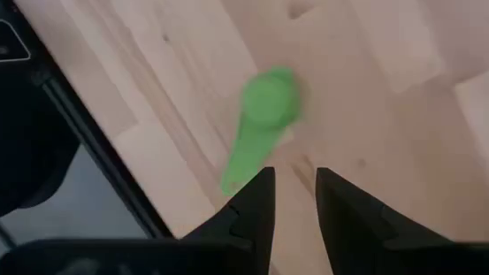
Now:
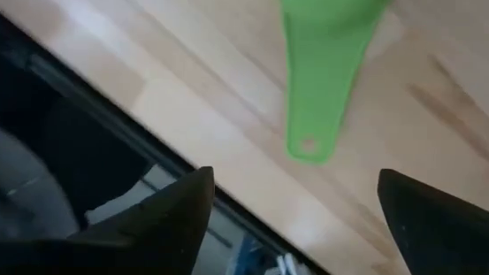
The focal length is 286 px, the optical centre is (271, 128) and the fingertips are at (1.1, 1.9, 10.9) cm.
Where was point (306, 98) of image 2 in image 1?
[240, 159]
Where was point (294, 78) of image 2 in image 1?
[237, 147]
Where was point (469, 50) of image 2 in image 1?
[319, 155]
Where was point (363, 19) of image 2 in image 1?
[277, 128]
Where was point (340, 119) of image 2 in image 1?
[255, 175]
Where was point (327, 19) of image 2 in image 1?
[261, 121]
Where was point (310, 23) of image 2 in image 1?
[254, 121]
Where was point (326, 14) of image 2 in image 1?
[262, 121]
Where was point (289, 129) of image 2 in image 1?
[225, 175]
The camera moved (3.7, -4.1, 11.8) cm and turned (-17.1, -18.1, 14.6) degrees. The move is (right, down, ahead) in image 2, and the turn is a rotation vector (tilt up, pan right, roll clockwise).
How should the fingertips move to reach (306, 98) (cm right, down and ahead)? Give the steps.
Same point in image 1: (240, 159)
Lens distortion: small
Corrected for the turn = (240, 159) rotated by (17.1, 18.1, -14.6) degrees = (329, 68)
Parallax in y = 68 - 98 = -30 px
Pixels from centre = 68 - 128 = -60 px
Depth = (focal length * move down - pixels from centre * move ahead) / parallax = (286 * (-4.1) - (-60) * 11.8) / (-30) = (-1172.6 - (-708)) / (-30) = -464.6 / (-30) = 15.5 cm
Right of the camera = (x - centre x) * depth / focal length = (306 - 271) * 15.5 / 286 = 1.9 cm
Down from the camera = (y - centre y) * depth / focal length = (98 - 128) * 15.5 / 286 = -1.6 cm
Offset = (right, down, depth) - fingertips = (1.9, -1.6, 15.5) - (1.1, 1.9, 10.9) = (0.8, -3.5, 4.6) cm
Is that point where the fingertips would close? no
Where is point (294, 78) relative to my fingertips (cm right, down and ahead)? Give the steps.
Same point in image 1: (237, 147)
Lens distortion: small
Corrected for the turn = (237, 147) rotated by (17.1, 18.1, -14.6) degrees = (323, 57)
Parallax in x = 323 - 294 = 29 px
Pixels from centre = 323 - 271 = 52 px
Depth = (focal length * move right - pixels from centre * move ahead) / parallax = (286 * 3.7 - 52 * 11.8) / 29 = (1058.2 - 613.6) / 29 = 444.6 / 29 = 15.3 cm
Right of the camera = (x - centre x) * depth / focal length = (294 - 271) * 15.3 / 286 = 1.2 cm
Down from the camera = (y - centre y) * depth / focal length = (78 - 128) * 15.3 / 286 = -2.7 cm
Offset = (right, down, depth) - fingertips = (1.2, -2.7, 15.3) - (1.1, 1.9, 10.9) = (0.1, -4.6, 4.4) cm
Is that point where the fingertips would close? no
